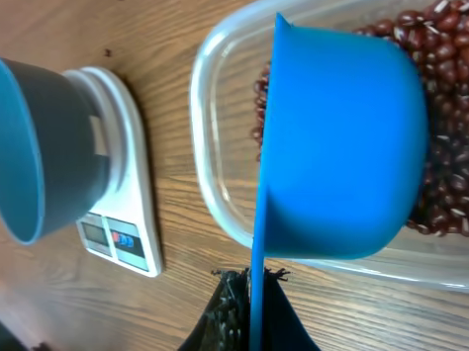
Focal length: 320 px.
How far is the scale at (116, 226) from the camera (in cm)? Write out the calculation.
Actual span ≈ 21.6 cm
Edges: (95, 68), (122, 265)
Span in pixels = sqrt((122 - 95)^2 + (265 - 68)^2) = 199 px
Depth = focal length * actual span / span in pixels = 320 * 21.6 / 199 = 34.7 cm
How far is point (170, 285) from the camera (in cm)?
33.8
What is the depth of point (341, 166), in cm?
9.8
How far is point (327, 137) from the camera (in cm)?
9.8
